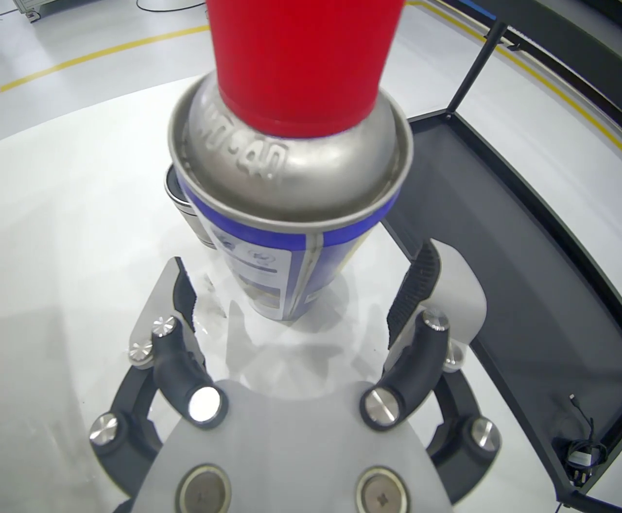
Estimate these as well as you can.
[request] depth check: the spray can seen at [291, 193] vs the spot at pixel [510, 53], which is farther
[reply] the spot at pixel [510, 53]
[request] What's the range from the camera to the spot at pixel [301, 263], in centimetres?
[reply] 7.3 cm
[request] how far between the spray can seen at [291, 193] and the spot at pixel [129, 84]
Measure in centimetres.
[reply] 195.5 cm
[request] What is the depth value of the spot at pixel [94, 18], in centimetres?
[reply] 175.6 cm
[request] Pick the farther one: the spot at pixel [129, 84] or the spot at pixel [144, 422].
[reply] the spot at pixel [129, 84]
